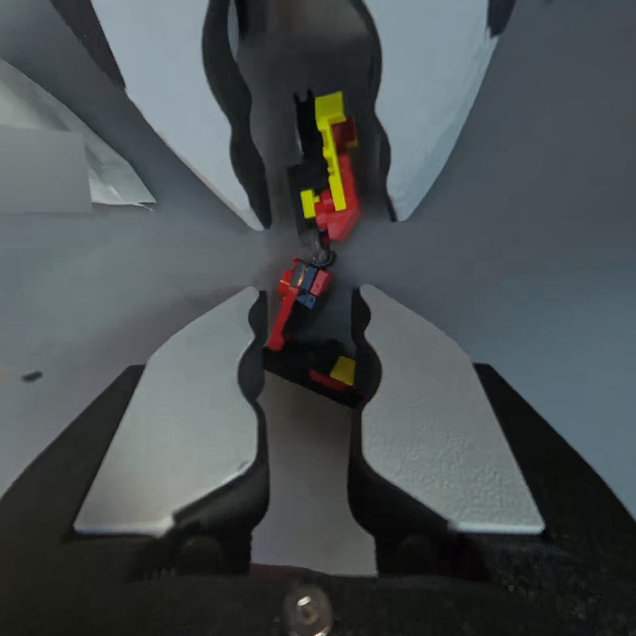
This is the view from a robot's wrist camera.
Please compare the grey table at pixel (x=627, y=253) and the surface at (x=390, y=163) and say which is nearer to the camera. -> The surface at (x=390, y=163).
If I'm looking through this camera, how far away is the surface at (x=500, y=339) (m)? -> ~0.140 metres.
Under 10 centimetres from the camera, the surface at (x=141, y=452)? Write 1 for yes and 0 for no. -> 1
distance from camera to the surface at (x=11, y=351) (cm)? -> ~17.5 centimetres.
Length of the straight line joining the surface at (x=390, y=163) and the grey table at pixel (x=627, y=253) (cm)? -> ~8.3 centimetres.
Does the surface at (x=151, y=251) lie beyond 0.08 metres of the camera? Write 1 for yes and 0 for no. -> 1
